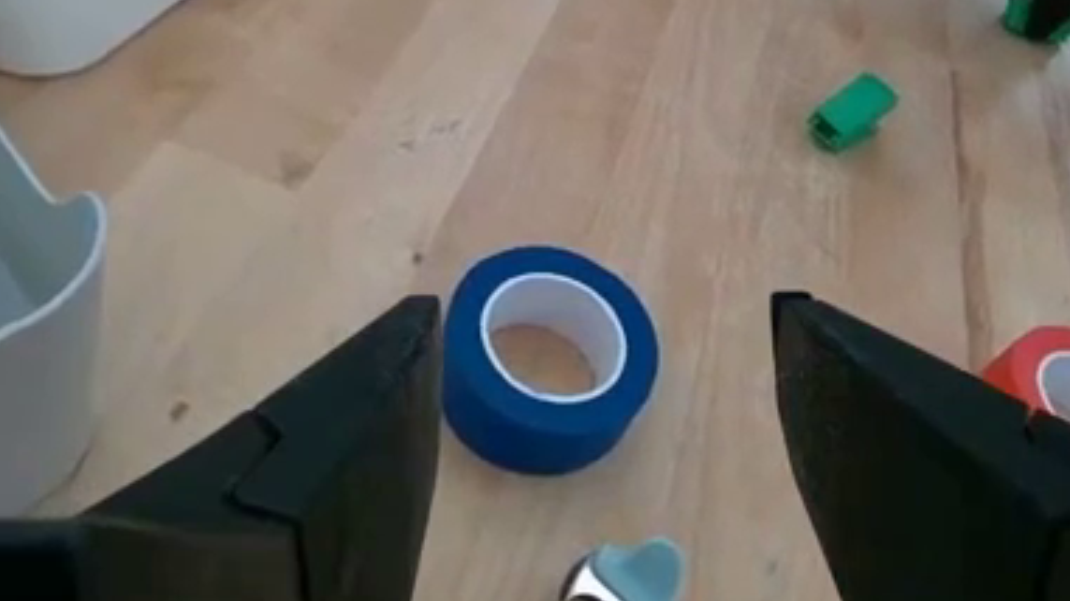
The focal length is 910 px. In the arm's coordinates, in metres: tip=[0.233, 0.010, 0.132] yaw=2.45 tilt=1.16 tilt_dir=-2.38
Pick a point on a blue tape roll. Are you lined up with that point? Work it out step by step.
Blue tape roll: at (546, 358)
Where the gripper would land, going straight down: below the image
Error right in the image: about 0.035 m
Error up in the image: about 0.090 m
Image right, in the arm's axes = (cos(yaw), sin(yaw)) = (cos(2.45), sin(2.45)) = (-0.770, 0.638)
Image up, in the arm's axes = (-sin(yaw), cos(yaw)) = (-0.638, -0.770)
Move = error right * image right + error up * image up = 0.035 * (-0.770, 0.638) + 0.090 * (-0.638, -0.770) = (-0.084, -0.047) m
New position = tip + move = (0.233, 0.010) + (-0.084, -0.047) = (0.149, -0.037) m
Length of the move = sqrt((-0.084)^2 + (-0.047)^2) = 0.096 m
Lined up (within 0.02 m)? 0.096 >= 0.02, so no
